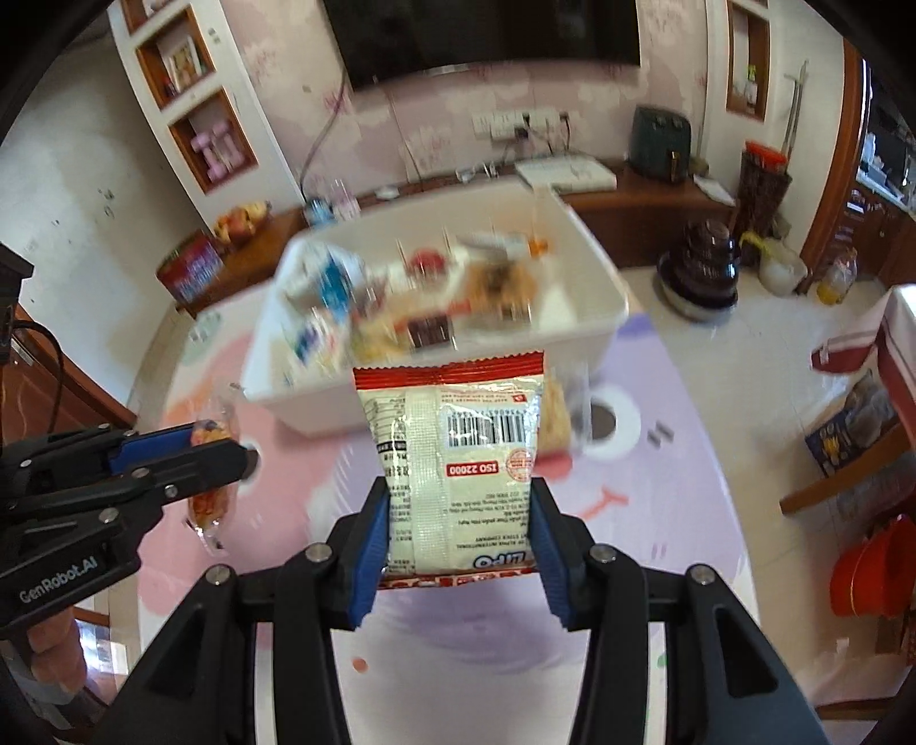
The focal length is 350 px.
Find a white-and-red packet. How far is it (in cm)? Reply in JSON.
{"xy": [458, 458], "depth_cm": 11.6}
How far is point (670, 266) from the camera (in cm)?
107.7
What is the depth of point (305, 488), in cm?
28.9
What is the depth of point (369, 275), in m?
0.418
